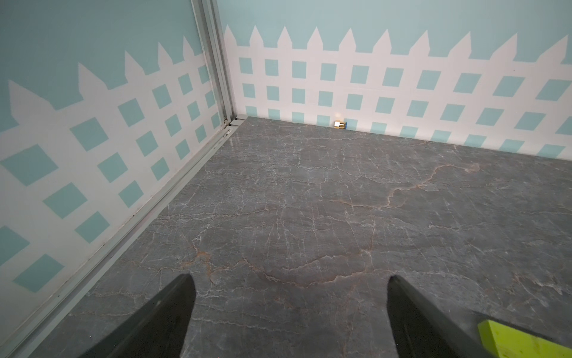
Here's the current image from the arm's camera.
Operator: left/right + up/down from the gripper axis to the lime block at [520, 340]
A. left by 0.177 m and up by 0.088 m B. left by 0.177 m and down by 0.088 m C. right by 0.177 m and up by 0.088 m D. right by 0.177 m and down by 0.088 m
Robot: D.
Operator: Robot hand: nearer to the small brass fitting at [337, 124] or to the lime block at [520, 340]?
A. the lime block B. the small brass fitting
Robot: A.
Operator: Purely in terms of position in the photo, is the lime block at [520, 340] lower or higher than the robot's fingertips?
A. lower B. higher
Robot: A.
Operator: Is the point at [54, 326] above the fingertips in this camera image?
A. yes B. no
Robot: B.
